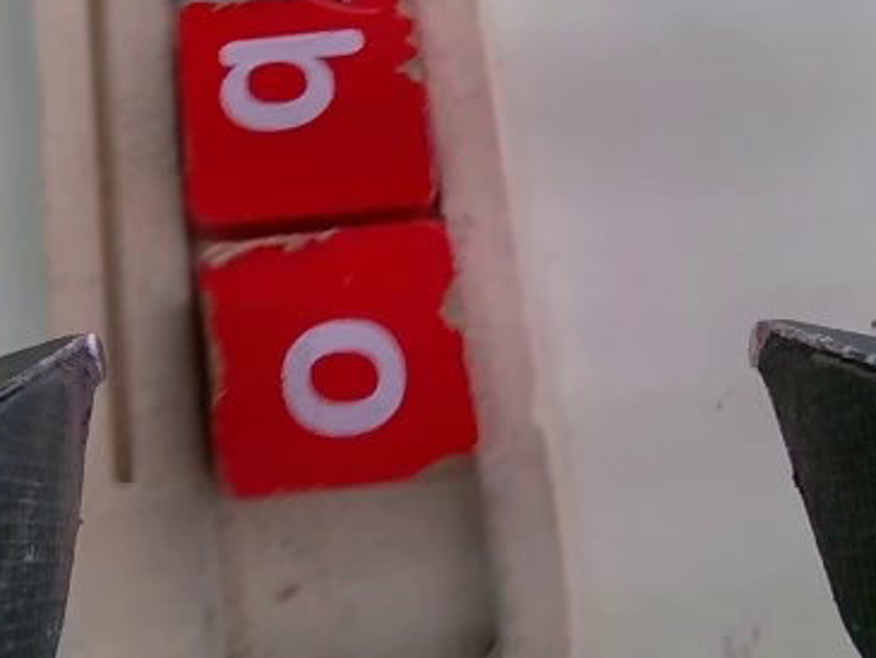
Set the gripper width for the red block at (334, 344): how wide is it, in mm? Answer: 29
